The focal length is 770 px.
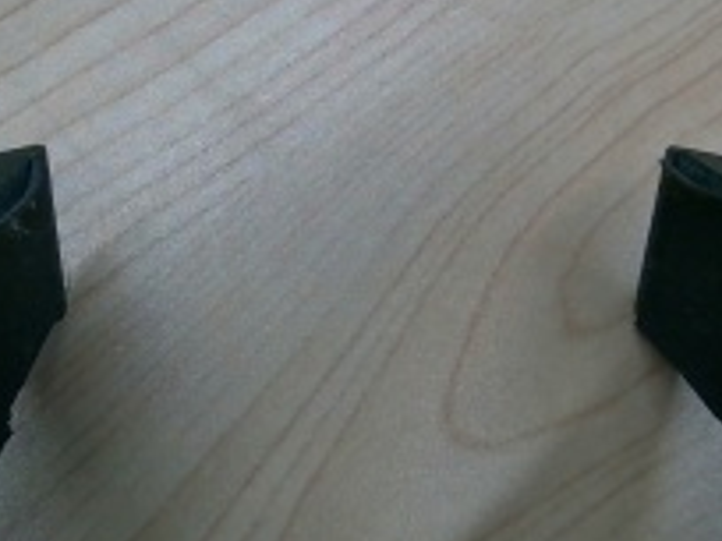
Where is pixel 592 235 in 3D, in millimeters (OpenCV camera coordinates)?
(32, -5, 110)

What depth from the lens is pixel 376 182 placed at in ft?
0.360

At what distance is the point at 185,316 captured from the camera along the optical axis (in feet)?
0.330

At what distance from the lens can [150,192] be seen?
0.349 ft

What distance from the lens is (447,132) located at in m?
0.114

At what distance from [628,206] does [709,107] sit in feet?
0.074

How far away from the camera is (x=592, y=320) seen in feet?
0.345

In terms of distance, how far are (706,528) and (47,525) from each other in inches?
3.09

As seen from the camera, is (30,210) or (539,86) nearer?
(30,210)

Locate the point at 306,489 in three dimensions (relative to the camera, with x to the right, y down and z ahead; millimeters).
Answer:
(-7, 26, 94)

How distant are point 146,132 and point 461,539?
2.73 inches

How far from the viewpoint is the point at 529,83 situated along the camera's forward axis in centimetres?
11.8

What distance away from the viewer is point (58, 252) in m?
0.096

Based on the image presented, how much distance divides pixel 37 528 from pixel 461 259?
0.208 ft

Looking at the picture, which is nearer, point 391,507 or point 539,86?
point 391,507

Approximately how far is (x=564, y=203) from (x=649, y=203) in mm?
12

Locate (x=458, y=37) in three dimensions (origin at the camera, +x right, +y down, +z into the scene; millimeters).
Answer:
(15, -37, 120)

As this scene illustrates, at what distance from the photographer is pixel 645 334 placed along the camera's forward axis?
10.6 centimetres

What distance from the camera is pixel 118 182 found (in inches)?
4.19

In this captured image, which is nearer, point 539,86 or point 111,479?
point 111,479

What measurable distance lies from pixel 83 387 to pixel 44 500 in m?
0.014
